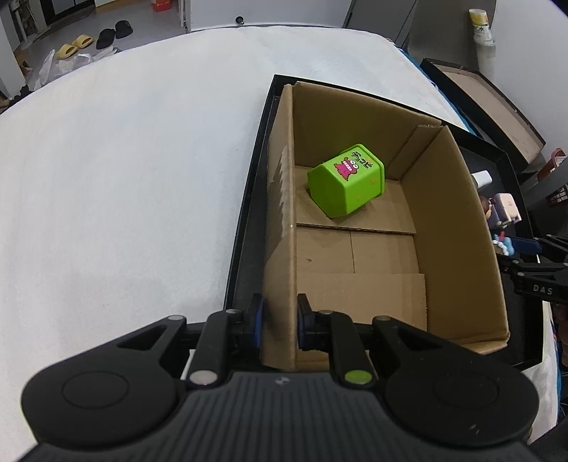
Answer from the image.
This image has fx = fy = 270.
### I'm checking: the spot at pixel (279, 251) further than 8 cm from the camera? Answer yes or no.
Yes

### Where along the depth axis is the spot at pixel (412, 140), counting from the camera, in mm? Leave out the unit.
215

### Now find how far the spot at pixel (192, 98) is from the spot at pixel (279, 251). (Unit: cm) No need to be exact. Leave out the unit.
27

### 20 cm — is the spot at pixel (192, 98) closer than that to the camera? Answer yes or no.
No

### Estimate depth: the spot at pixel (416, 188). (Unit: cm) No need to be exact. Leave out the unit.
24

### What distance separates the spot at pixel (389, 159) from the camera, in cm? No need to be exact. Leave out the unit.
24

